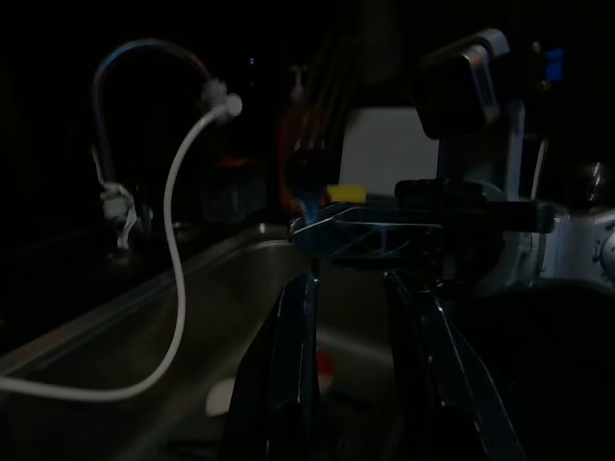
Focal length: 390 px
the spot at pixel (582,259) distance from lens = 250 mm
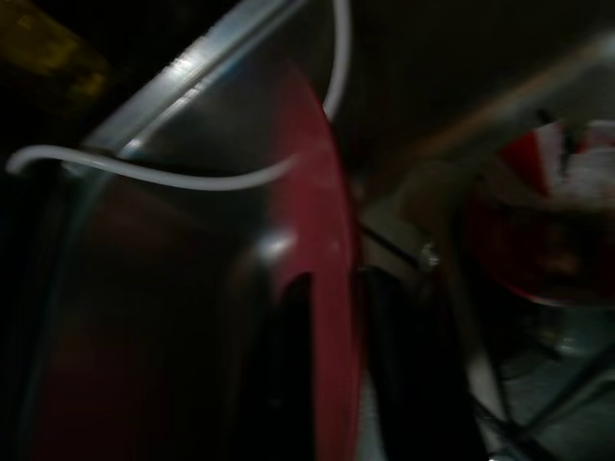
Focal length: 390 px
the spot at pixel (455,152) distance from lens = 377 mm
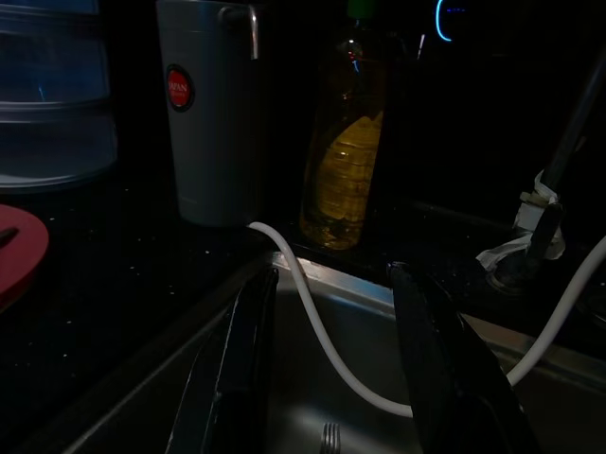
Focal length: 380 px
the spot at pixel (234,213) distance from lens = 453 mm
